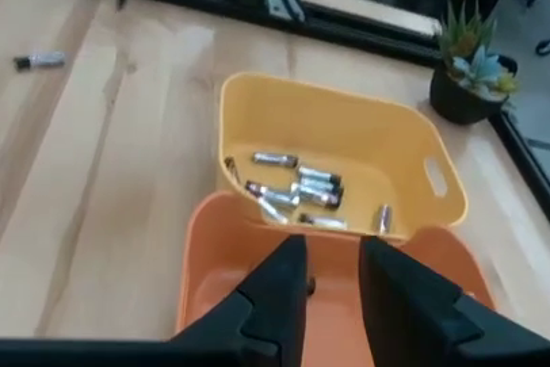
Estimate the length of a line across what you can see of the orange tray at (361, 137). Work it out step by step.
Actual span ≈ 21.1 cm
Edge pixels: (219, 139), (458, 179)
Span in the image = √((458 - 219)² + (179 - 139)²) = 242 px
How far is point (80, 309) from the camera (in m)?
0.276
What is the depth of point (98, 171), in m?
0.351
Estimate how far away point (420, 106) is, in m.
0.584
